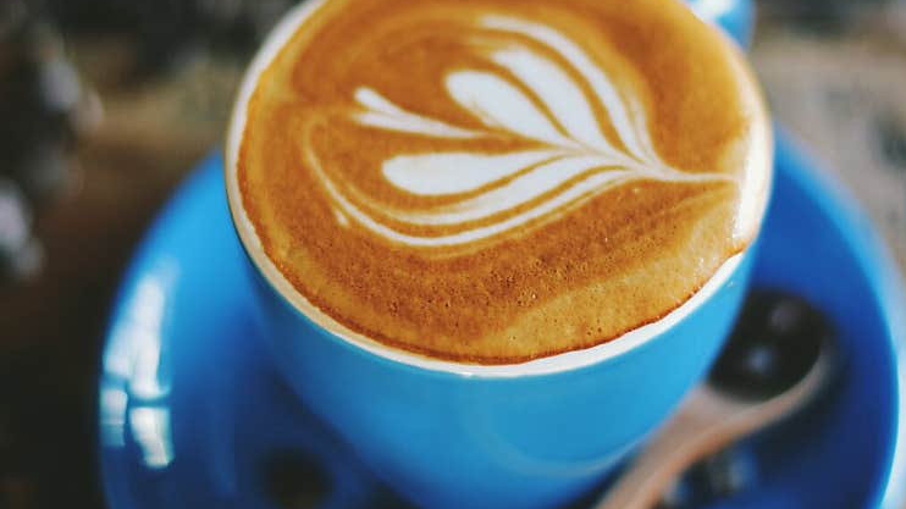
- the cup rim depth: 304 mm.
